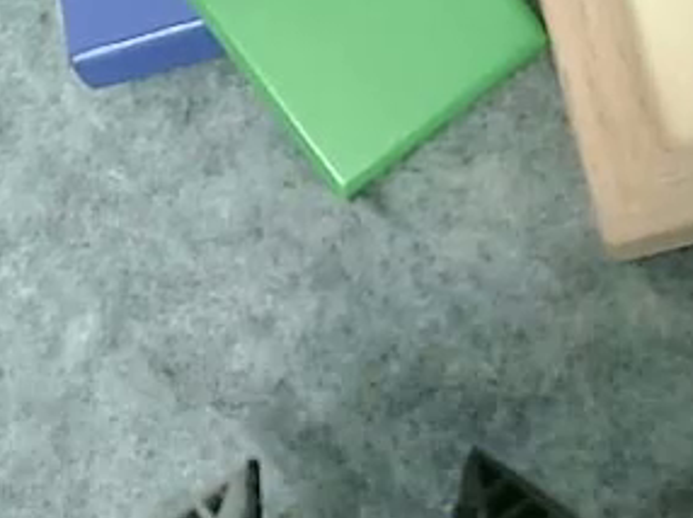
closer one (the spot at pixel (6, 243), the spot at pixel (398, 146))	The spot at pixel (398, 146).
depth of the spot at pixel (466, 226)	15 cm.
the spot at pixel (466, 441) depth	14 cm.
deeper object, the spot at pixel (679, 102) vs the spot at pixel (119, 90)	The spot at pixel (119, 90).
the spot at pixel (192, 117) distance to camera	16 cm.
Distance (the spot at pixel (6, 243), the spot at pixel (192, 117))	3 cm.
